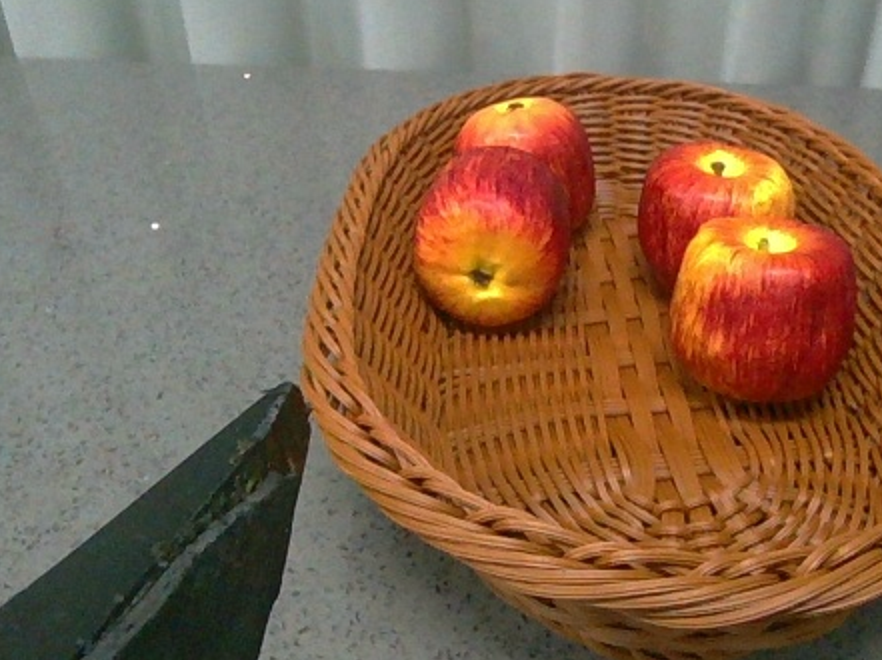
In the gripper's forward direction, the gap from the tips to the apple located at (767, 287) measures one hundred forty-seven millimetres.
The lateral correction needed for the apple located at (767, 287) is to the right.
